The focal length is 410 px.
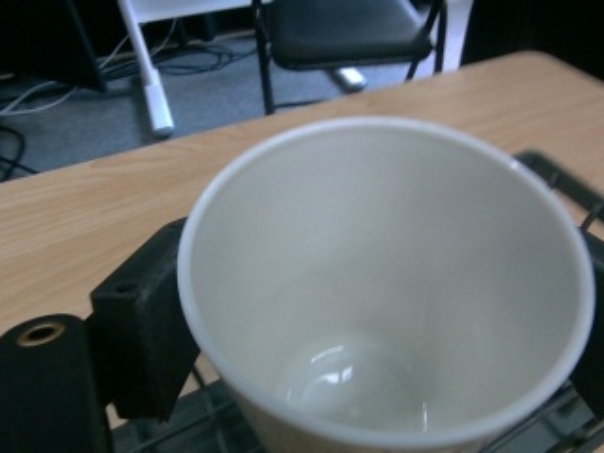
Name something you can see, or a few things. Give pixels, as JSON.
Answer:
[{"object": "white cup", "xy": [384, 284]}]

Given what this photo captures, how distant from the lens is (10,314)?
0.248 m

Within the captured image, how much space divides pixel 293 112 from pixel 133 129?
1278 millimetres

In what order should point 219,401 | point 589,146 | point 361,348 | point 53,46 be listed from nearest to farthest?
point 361,348 < point 219,401 < point 589,146 < point 53,46

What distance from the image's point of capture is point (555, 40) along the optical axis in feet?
3.395

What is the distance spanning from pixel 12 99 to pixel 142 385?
1.989 meters

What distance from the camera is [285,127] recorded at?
36.8cm

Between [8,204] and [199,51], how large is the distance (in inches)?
69.71

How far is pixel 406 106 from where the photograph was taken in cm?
38.3

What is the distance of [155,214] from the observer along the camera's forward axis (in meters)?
0.299

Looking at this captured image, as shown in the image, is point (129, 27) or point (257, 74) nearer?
point (129, 27)

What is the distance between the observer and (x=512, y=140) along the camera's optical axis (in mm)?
338

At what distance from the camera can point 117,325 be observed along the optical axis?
0.069 metres

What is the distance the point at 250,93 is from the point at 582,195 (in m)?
1.590

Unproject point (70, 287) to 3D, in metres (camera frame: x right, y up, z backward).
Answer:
(-0.140, -0.037, -0.259)

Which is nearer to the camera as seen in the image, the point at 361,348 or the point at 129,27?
the point at 361,348

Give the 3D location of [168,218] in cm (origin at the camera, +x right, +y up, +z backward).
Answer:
(-9.3, 0.6, -29.6)

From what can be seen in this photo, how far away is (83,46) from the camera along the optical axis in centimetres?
130.8
